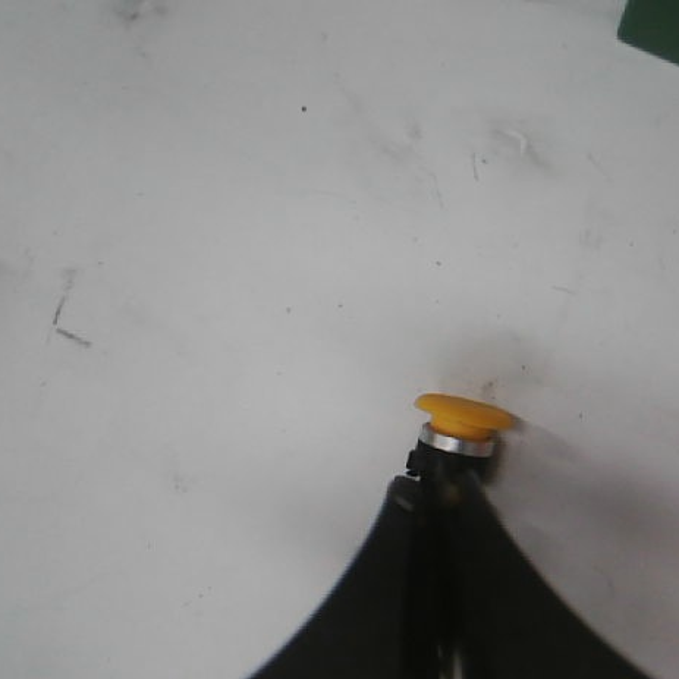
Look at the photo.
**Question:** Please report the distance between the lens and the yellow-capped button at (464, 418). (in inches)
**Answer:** 10.2 in

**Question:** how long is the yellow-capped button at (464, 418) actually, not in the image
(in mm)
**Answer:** 34 mm

